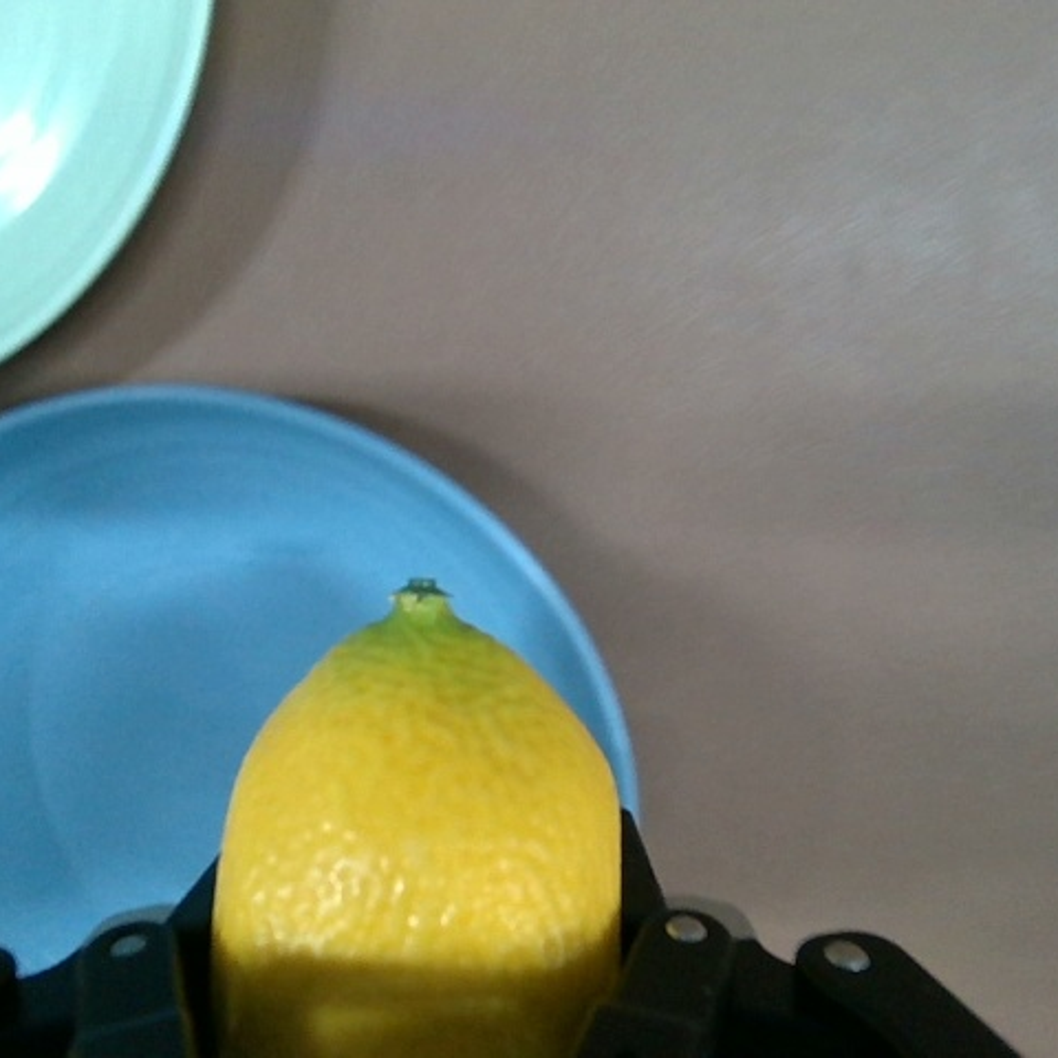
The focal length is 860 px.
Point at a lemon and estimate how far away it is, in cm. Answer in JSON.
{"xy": [417, 880], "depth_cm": 9.7}
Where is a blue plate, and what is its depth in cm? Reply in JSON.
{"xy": [51, 640], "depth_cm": 19.9}
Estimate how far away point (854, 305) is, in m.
0.184
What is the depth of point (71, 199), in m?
0.174
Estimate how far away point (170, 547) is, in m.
0.192
